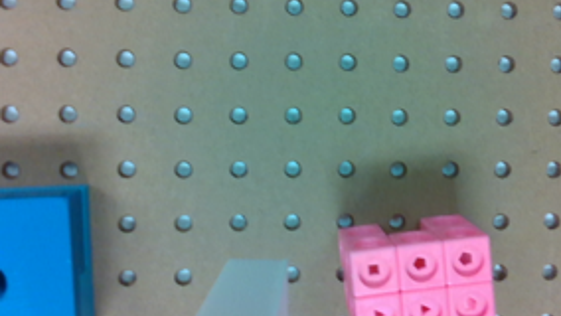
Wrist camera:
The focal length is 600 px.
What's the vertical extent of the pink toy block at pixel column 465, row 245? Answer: 3.7 cm
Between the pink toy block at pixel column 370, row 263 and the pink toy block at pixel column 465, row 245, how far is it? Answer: 3.8 cm
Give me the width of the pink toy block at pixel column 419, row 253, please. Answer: 1.8 cm
